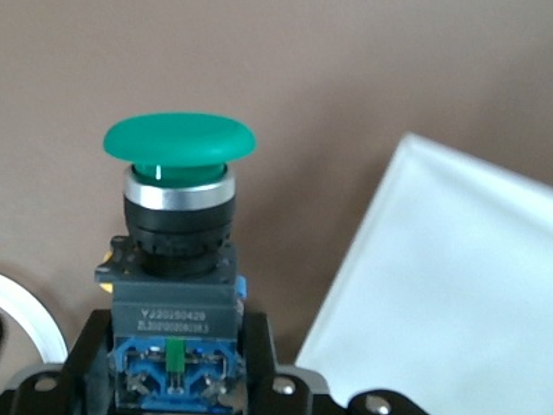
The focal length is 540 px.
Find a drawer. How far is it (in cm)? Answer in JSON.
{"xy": [492, 301], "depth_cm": 25.8}
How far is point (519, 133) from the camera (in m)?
0.320
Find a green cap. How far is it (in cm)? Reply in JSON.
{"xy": [178, 140], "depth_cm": 13.2}
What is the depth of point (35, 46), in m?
0.396
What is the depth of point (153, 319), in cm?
14.0
